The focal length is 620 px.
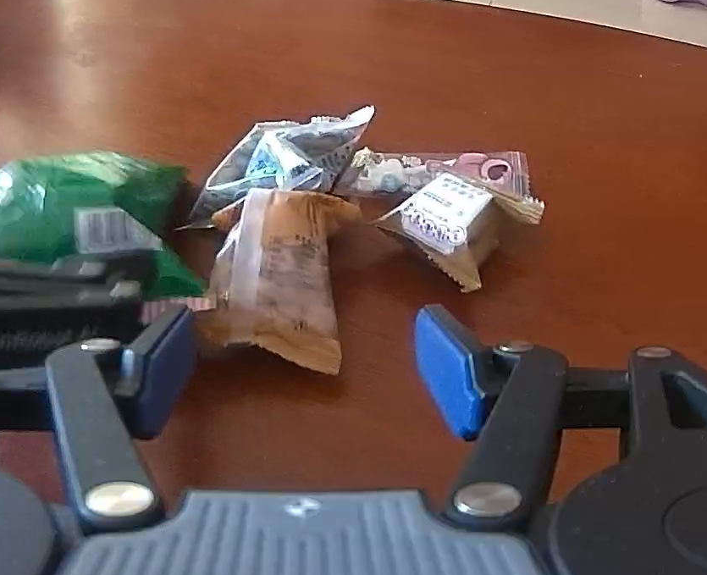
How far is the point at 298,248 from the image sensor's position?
9.43 inches

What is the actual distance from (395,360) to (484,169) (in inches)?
4.34

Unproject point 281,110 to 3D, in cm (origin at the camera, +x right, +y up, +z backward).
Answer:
(-4.5, 11.0, -38.5)

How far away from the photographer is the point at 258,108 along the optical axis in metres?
0.39

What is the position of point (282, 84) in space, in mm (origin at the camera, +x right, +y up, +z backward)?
(-47, 134, -404)

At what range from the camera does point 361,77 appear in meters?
0.41

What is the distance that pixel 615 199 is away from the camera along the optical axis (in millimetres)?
314

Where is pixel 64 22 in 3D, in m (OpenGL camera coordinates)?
(-0.269, 0.239, -0.509)

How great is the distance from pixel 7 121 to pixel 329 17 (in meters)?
0.26

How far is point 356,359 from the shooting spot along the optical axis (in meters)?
0.26

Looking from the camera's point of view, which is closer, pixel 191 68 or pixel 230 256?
pixel 230 256

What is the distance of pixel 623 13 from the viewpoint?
1424mm

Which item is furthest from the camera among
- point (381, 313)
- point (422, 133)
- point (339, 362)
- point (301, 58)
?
point (301, 58)

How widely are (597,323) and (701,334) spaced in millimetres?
50

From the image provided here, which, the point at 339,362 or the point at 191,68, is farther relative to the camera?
the point at 191,68

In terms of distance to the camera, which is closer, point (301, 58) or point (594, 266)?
point (594, 266)

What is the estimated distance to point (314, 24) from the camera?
46.1cm

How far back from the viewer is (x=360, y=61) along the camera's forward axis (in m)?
0.42

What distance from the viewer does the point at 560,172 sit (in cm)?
33.1

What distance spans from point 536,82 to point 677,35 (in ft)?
4.15

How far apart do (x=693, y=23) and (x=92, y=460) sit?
1737 mm

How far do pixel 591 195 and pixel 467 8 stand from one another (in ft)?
0.75

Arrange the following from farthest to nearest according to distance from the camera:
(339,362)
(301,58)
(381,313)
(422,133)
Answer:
(301,58)
(422,133)
(381,313)
(339,362)
